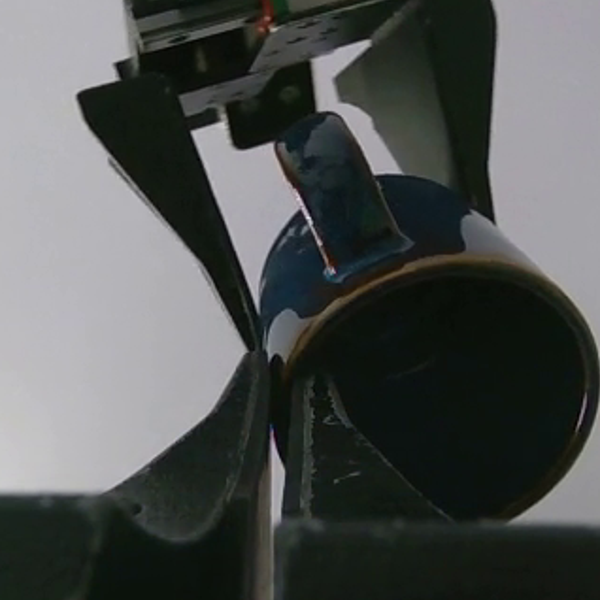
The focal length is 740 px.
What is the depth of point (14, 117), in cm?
60.7
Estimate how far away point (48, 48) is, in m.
0.58
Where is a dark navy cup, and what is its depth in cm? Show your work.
Position in the image: (459, 357)
Edge pixels: (283, 228), (580, 450)
Size in pixels = sqrt((580 - 283)^2 + (450 - 228)^2) = 371 px
Actual size ≈ 7.9 cm
Distance = focal length * actual size / size in pixels = 740 * 7.9 / 371 = 15.8 cm
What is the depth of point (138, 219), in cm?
62.3
